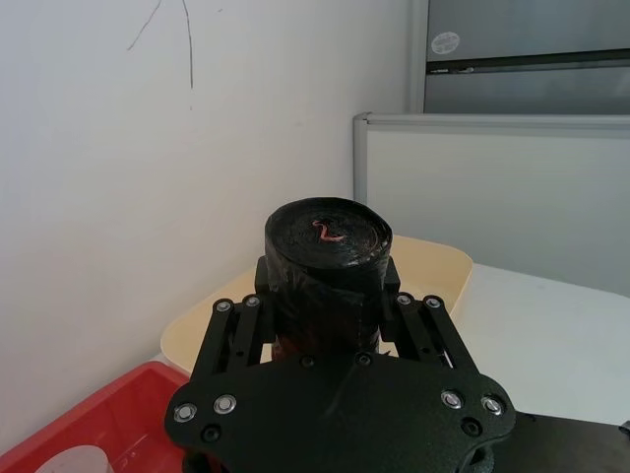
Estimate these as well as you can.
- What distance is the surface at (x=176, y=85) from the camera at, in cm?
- about 41.7 cm
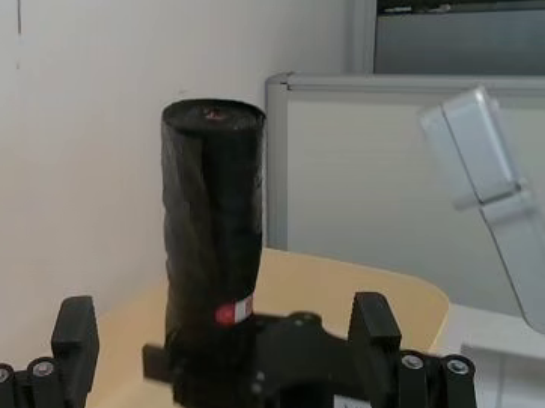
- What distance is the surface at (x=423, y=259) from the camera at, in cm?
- about 75.6 cm
